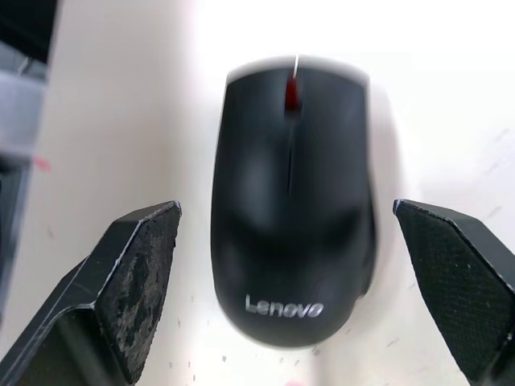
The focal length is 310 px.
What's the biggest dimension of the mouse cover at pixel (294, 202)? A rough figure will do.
10 centimeters
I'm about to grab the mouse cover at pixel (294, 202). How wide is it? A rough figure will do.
6 centimeters
